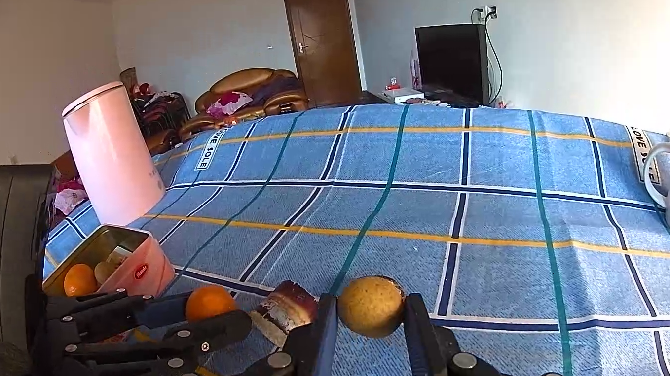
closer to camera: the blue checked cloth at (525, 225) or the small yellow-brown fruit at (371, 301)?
the small yellow-brown fruit
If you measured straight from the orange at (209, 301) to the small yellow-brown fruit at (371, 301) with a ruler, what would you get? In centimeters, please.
10.5 centimeters
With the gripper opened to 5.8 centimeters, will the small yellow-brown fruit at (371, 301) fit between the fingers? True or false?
true
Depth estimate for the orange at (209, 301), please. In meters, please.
0.156 meters
